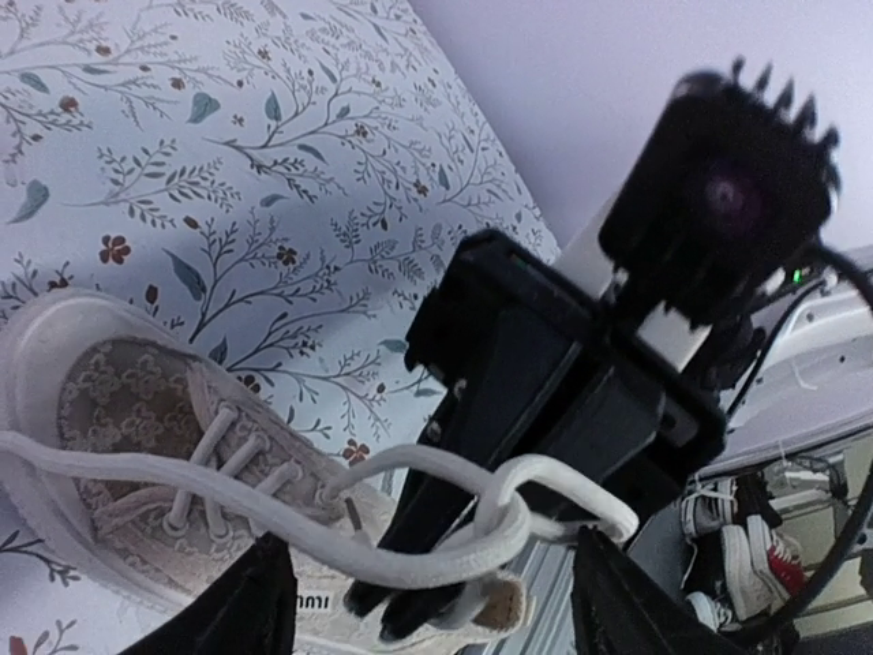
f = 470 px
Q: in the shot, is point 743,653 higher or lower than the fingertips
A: Lower.
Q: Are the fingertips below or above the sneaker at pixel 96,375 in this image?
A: Below.
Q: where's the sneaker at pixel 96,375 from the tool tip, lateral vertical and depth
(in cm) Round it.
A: Left: 11 cm, up: 2 cm and forward: 4 cm.
